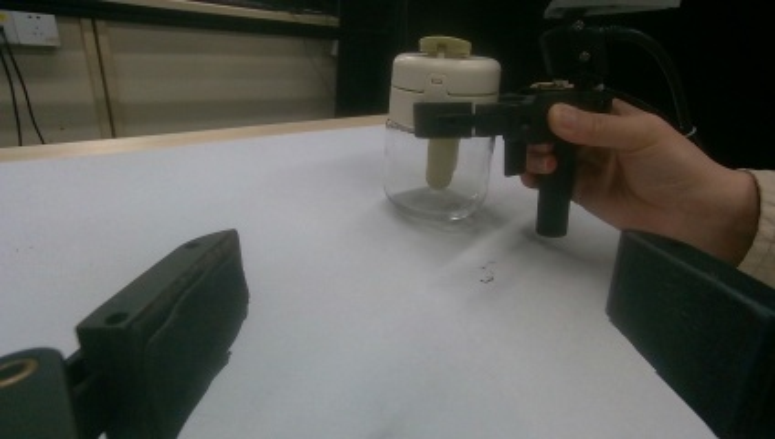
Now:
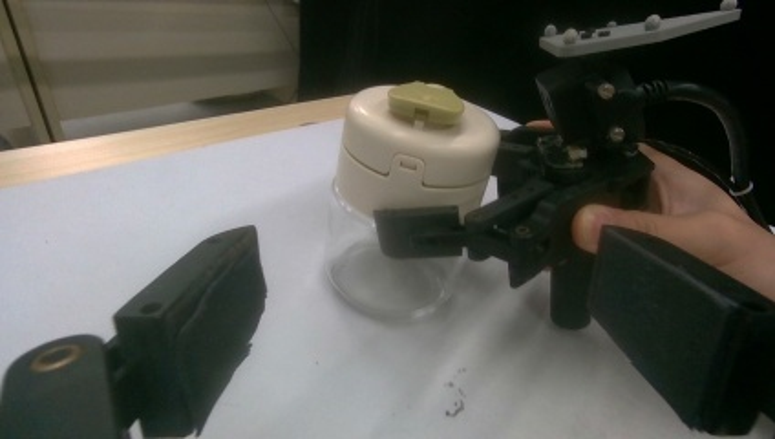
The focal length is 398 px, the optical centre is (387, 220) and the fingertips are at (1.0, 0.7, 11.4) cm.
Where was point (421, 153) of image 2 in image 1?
[444, 71]
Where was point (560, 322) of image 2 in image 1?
[545, 234]
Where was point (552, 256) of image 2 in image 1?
[535, 133]
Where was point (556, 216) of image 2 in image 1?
[536, 103]
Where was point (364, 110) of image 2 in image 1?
[408, 55]
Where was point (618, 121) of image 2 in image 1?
[586, 48]
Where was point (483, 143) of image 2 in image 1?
[489, 66]
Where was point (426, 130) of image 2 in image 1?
[447, 58]
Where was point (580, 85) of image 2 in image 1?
[564, 28]
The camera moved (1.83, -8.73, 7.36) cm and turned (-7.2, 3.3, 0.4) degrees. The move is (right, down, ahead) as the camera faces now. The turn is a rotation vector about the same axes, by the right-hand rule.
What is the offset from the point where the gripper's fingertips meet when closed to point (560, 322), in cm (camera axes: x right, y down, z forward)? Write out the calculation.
Match in image 1: (545, 234)
Lens distortion: small
Corrected for the turn = (545, 234) rotated by (7.2, -3.3, -0.4) degrees = (519, 183)
Shift in y = 183 - 322 = -139 px
Pixels from centre = 183 - 220 = -37 px
Depth = (focal length * move down - pixels from centre * move ahead) / shift = (398 * (-8.73) - (-37) * 7.36) / (-139) = (-3474.54 - (-272.32)) / (-139) = -3202.22 / (-139) = 23.0 cm
Right of the camera = (x - centre x) * depth / focal length = (560 - 387) * 23.0 / 398 = 10.0 cm
Down from the camera = (y - centre y) * depth / focal length = (322 - 220) * 23.0 / 398 = 5.9 cm
From the fingertips = (right, down, depth) - fingertips = (10.0, 5.9, 23.0) - (1.0, 0.7, 11.4) = (9.0, 5.2, 11.6) cm
Would the fingertips close on that exact spot? no
